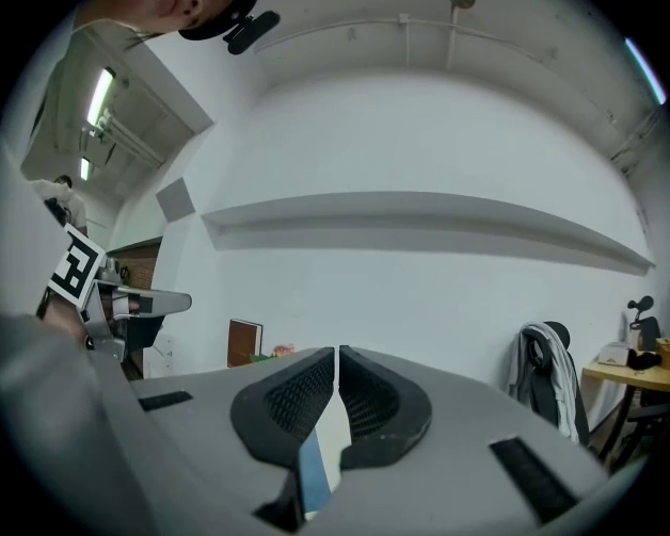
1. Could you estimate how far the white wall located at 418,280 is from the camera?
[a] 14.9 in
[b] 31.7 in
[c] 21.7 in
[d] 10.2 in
c
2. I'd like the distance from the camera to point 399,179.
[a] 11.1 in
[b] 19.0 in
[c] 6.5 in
b
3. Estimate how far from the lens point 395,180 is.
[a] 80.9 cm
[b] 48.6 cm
b
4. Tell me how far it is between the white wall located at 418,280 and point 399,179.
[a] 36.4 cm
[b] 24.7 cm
a
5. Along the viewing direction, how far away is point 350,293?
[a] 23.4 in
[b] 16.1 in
a
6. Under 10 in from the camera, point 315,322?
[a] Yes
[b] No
b
